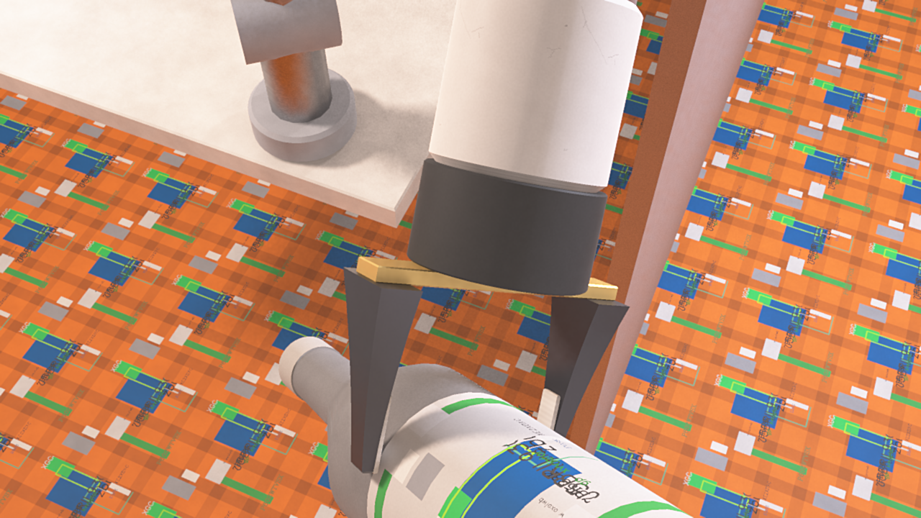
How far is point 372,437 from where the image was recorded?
0.351 meters

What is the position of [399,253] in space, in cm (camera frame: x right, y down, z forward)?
(-10.7, -1.0, 172.1)

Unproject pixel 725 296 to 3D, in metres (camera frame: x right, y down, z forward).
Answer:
(0.454, 0.065, 1.672)

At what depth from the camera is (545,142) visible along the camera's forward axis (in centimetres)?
32.9

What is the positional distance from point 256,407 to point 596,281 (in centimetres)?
123.8

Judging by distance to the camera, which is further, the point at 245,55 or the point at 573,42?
the point at 245,55

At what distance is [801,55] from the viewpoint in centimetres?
200.2

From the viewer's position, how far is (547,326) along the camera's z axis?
1.638 metres

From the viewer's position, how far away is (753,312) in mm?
1654

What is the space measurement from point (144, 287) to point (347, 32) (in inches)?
32.17

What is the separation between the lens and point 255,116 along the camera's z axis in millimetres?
928

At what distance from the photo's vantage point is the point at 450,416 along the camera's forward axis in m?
0.356

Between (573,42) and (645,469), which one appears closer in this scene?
(573,42)

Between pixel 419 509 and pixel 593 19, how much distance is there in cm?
17.6

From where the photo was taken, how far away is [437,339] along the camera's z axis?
1.623m

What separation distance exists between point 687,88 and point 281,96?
390 mm

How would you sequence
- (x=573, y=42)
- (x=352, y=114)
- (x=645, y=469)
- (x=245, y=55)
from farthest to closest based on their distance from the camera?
1. (x=645, y=469)
2. (x=352, y=114)
3. (x=245, y=55)
4. (x=573, y=42)

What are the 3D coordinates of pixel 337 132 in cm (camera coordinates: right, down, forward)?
(-11.7, -12.0, 92.7)

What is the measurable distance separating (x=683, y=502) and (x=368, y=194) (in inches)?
31.94

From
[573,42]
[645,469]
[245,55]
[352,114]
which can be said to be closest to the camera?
[573,42]

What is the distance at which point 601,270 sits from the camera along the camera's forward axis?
1.702 meters

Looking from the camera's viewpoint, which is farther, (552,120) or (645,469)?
(645,469)

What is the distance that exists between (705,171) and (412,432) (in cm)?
156.3
